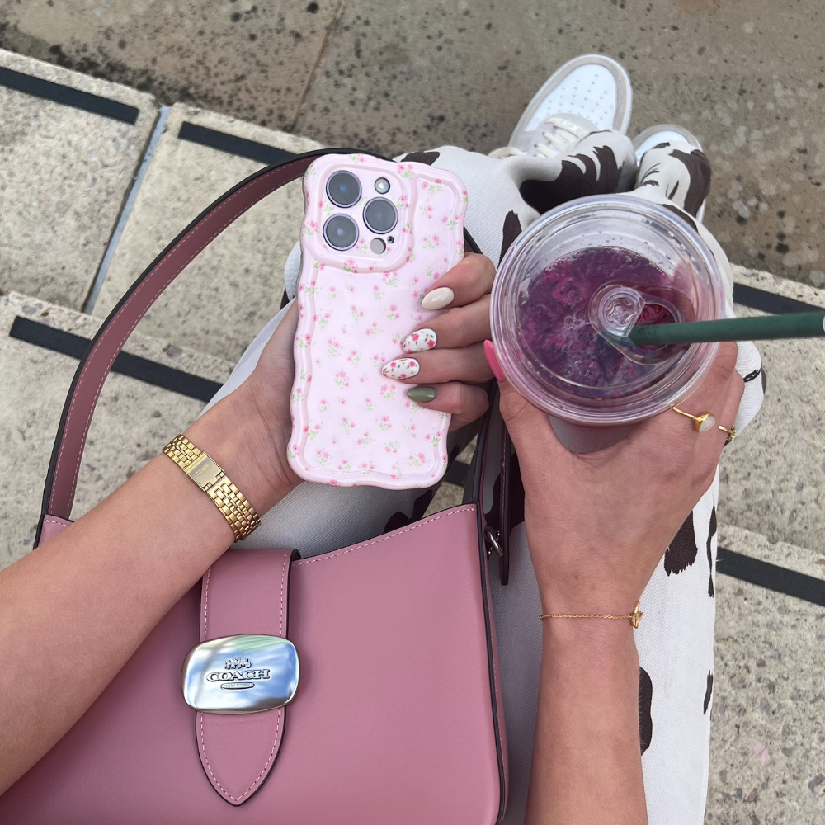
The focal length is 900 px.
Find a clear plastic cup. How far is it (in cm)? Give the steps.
Location: (572, 310)
Edges: (535, 406), (671, 213)
Span in pixels = sqrt((671 - 535)**2 + (406 - 213)**2) = 236 px
True span ~ 10.5 cm
Depth = focal length * true span / span in pixels = 900 * 10.5 / 236 = 40.0 cm
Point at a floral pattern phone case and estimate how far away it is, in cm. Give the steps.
Location: (368, 318)
Edges: (355, 483), (380, 162)
Span in pixels = sqrt((380 - 355)**2 + (483 - 162)**2) = 322 px
True span ~ 15.4 cm
Depth = focal length * true span / span in pixels = 900 * 15.4 / 322 = 43.0 cm
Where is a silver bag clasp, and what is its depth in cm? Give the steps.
Location: (240, 674)
Edges: (181, 681), (298, 667)
Span in pixels = sqrt((298 - 181)**2 + (681 - 667)**2) = 118 px
True span ~ 5.3 cm
Depth = focal length * true span / span in pixels = 900 * 5.3 / 118 = 40.4 cm
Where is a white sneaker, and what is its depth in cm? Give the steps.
Location: (572, 107)
Edges: (492, 157), (625, 73)
Span in pixels = sqrt((625 - 492)**2 + (157 - 73)**2) = 157 px
True span ~ 12.8 cm
Depth = focal length * true span / span in pixels = 900 * 12.8 / 157 = 73.4 cm
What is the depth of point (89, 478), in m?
0.67
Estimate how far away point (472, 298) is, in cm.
43.5
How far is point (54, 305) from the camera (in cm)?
68.6
